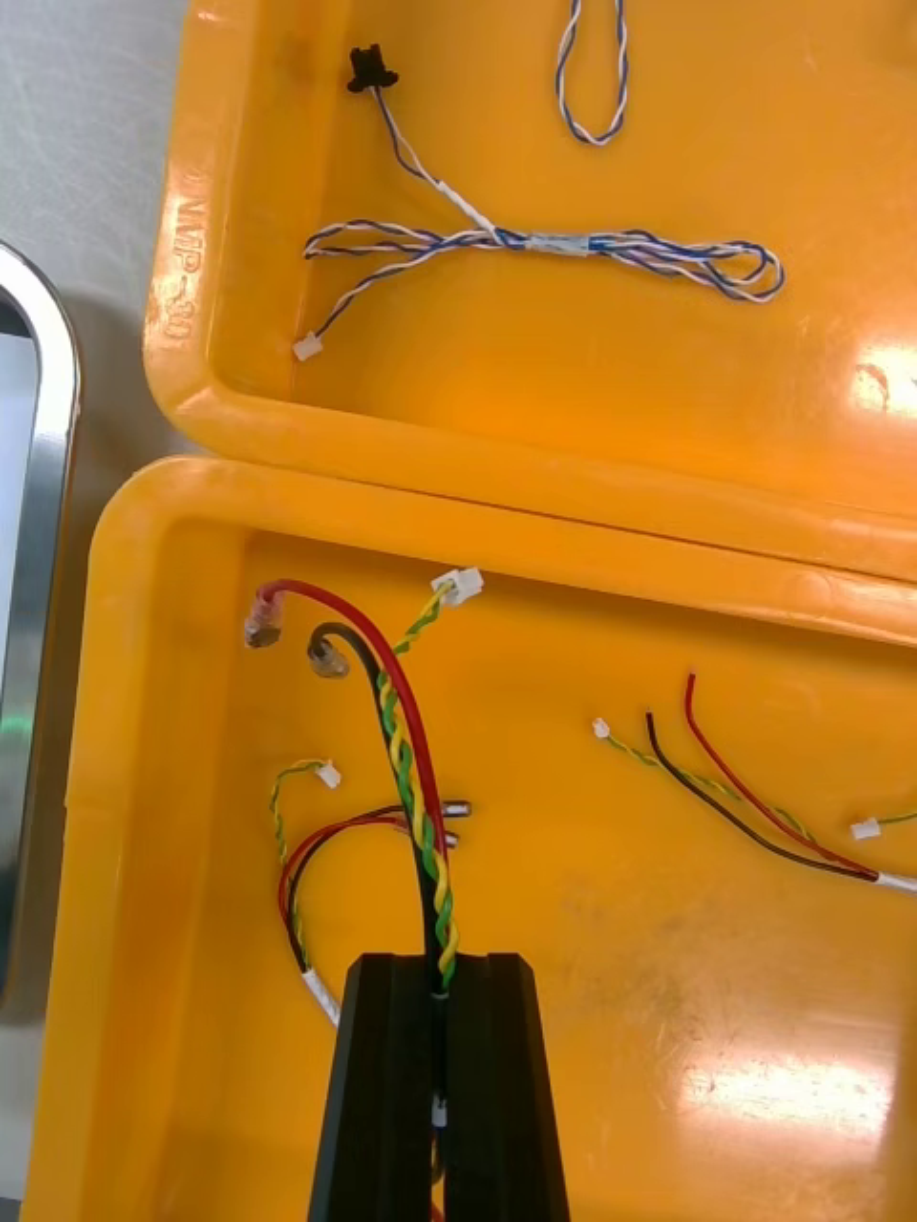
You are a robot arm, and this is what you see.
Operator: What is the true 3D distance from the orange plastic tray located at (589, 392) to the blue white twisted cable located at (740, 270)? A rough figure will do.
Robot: About 2 in apart.
